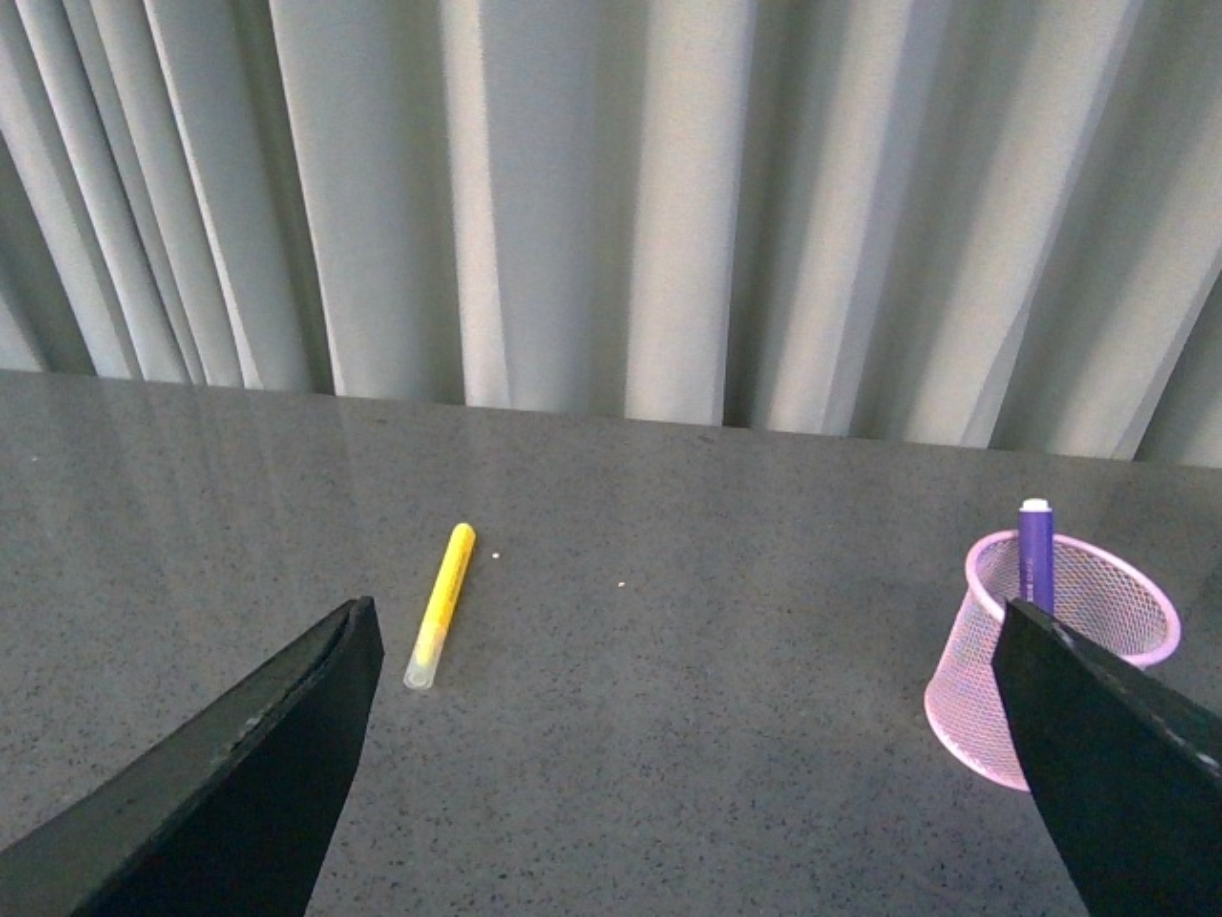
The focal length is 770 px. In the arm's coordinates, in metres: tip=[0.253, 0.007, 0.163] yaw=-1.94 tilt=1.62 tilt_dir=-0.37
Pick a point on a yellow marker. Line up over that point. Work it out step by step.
Yellow marker: pixel (434, 625)
Spot straight below the gripper: below the image
Gap right in the image ≈ -0.101 m
Gap up in the image ≈ 0.264 m
Image right, in the arm's axes = (cos(yaw), sin(yaw)) = (cos(-1.94), sin(-1.94)) = (-0.361, -0.933)
Image up, in the arm's axes = (-sin(yaw), cos(yaw)) = (0.933, -0.361)
Move = gap right × image right + gap up × image up = -0.101 × (-0.361, -0.933) + 0.264 × (0.933, -0.361) = (0.283, -0.001) m
Goal = tip + move = (0.253, 0.007) + (0.283, -0.001) = (0.536, 0.006) m
Length of the move = √(0.283² + (-0.001)²) = 0.283 m
Lined up before the move (within 0.02 m)? 0.283 ≥ 0.02, so no
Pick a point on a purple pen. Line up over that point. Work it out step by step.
Purple pen: pixel (1033, 581)
Spot straight below the gripper: below the image
Gap right in the image ≈ 0.200 m
Gap up in the image ≈ 0.219 m
Image right, in the arm's axes = (cos(yaw), sin(yaw)) = (cos(-1.94), sin(-1.94)) = (-0.361, -0.933)
Image up, in the arm's axes = (-sin(yaw), cos(yaw)) = (0.933, -0.361)
Move = gap right × image right + gap up × image up = 0.200 × (-0.361, -0.933) + 0.219 × (0.933, -0.361) = (0.132, -0.266) m
Goal = tip + move = (0.253, 0.007) + (0.132, -0.266) = (0.385, -0.259) m
Length of the move = √(0.132² + (-0.266)²) = 0.297 m
Lined up before the move (within 0.02 m)? 0.297 ≥ 0.02, so no
